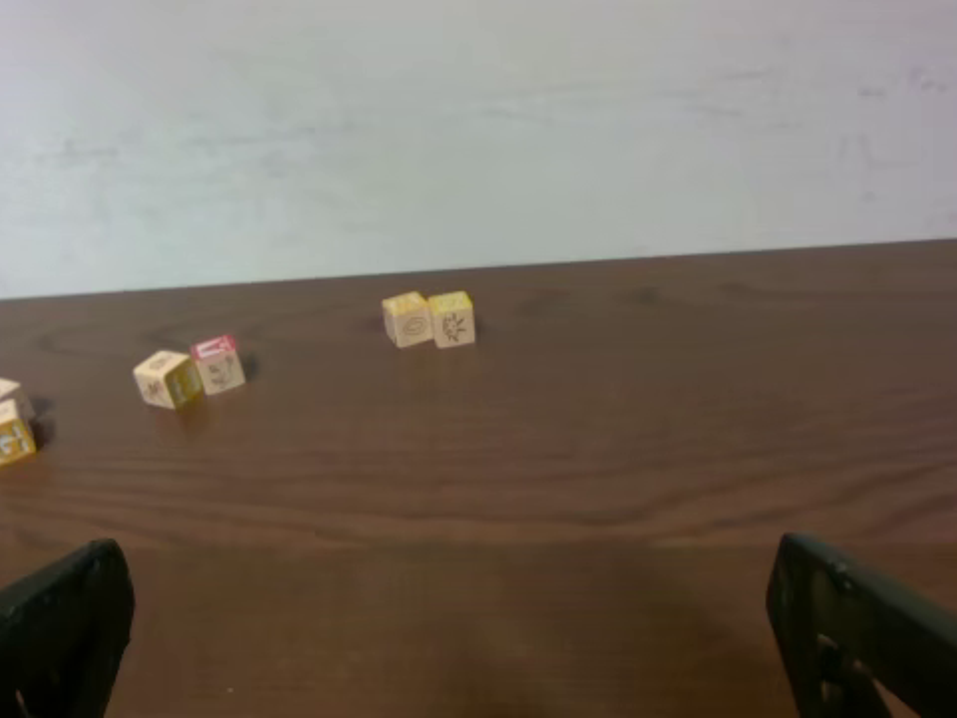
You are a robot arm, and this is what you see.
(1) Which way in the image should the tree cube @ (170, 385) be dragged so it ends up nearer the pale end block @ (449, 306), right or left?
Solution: right
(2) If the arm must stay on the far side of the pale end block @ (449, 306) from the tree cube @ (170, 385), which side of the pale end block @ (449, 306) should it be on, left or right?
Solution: right
